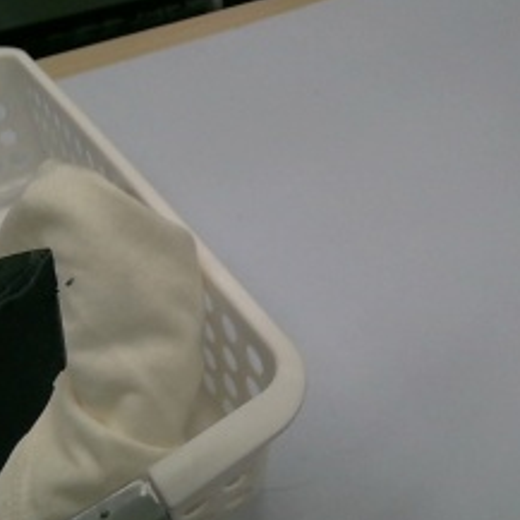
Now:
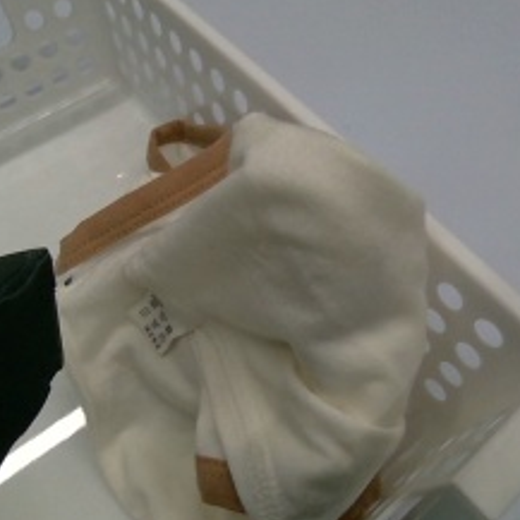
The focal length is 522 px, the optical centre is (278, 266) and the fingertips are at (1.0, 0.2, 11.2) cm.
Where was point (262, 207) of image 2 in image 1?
[38, 229]
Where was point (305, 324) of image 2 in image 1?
[66, 332]
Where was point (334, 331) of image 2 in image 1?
[91, 341]
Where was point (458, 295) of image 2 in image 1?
[233, 328]
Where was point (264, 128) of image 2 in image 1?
[49, 167]
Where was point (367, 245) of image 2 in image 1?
[114, 259]
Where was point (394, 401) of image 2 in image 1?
[150, 415]
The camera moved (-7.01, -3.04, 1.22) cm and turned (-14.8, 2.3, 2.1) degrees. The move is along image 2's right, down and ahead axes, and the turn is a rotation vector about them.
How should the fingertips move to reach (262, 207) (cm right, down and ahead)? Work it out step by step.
Same point in image 1: (38, 229)
Lens distortion: small
With the camera's turn undone = (38, 229) rotated by (14.8, -2.3, -2.1) degrees = (-5, 96)
Shift in x = -5 - 262 = -267 px
Pixels from centre = -5 - 278 = -283 px
Depth = (focal length * move right - pixels from centre * move ahead) / shift = (522 * (-7.01) - (-283) * 1.22) / (-267) = (-3659.22 - (-345.26)) / (-267) = -3313.96 / (-267) = 12.4 cm
Right of the camera = (x - centre x) * depth / focal length = (262 - 278) * 12.4 / 522 = -0.4 cm
Down from the camera = (y - centre y) * depth / focal length = (207 - 266) * 12.4 / 522 = -1.4 cm
From the fingertips = (right, down, depth) - fingertips = (-0.4, -1.4, 12.4) - (1.0, 0.2, 11.2) = (-1.4, -1.6, 1.2) cm
Between the fingers? no
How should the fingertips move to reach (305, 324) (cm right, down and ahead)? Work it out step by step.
Same point in image 1: (66, 332)
Lens distortion: small
With the camera's turn undone = (66, 332) rotated by (14.8, -2.3, -2.1) degrees = (41, 205)
Shift in x = 41 - 305 = -264 px
Pixels from centre = 41 - 278 = -237 px
Depth = (focal length * move right - pixels from centre * move ahead) / shift = (522 * (-7.01) - (-237) * 1.22) / (-264) = (-3659.22 - (-289.14)) / (-264) = -3370.08 / (-264) = 12.8 cm
Right of the camera = (x - centre x) * depth / focal length = (305 - 278) * 12.8 / 522 = 0.7 cm
Down from the camera = (y - centre y) * depth / focal length = (324 - 266) * 12.8 / 522 = 1.4 cm
From the fingertips = (right, down, depth) - fingertips = (0.7, 1.4, 12.8) - (1.0, 0.2, 11.2) = (-0.3, 1.2, 1.6) cm
Between the fingers? maybe
